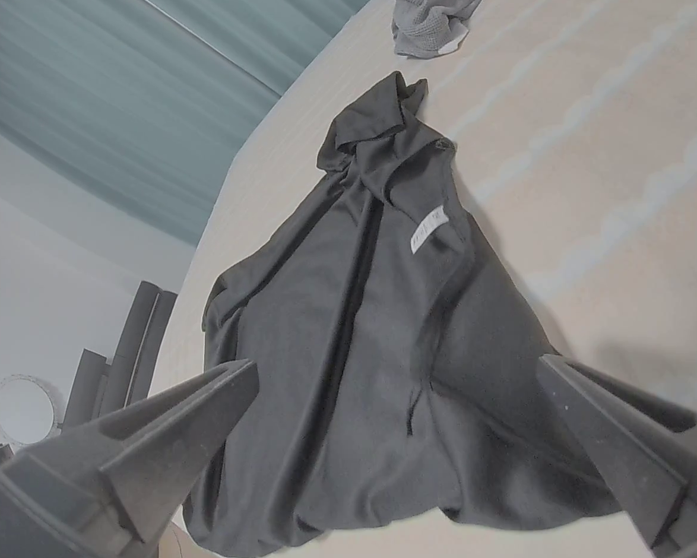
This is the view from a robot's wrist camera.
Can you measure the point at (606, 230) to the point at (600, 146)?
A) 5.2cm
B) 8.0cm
A
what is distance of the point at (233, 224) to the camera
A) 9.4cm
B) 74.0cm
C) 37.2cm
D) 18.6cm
B
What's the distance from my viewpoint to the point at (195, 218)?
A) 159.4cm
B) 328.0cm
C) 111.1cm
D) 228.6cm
D
